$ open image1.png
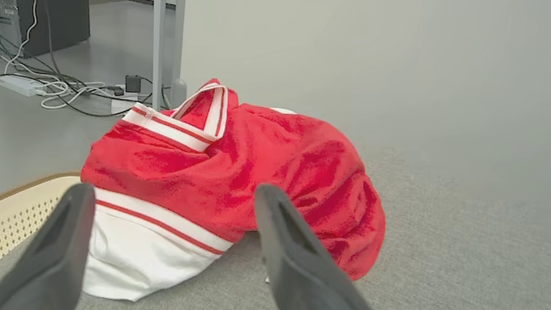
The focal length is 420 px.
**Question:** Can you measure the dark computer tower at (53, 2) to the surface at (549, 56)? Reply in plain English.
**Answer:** Estimated: 1631 mm.

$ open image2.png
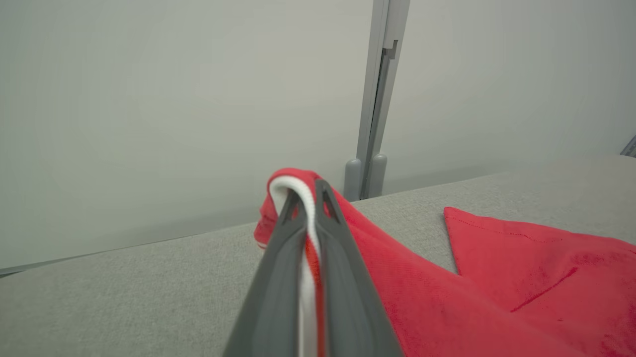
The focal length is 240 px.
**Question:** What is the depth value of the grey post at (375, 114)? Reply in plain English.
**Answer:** Maybe 564 mm.

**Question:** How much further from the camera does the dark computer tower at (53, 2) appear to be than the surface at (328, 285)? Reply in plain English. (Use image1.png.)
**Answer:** About 1493 mm.

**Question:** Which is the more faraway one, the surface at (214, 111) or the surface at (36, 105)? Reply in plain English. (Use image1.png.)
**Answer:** The surface at (36, 105) is further.

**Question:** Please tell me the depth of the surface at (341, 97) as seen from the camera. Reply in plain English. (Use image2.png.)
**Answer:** Somewhere near 500 mm.

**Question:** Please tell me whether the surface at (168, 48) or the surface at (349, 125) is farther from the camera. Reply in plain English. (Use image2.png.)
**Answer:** It would be the surface at (349, 125).

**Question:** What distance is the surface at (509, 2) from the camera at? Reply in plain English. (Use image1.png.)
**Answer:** The depth is 739 mm.

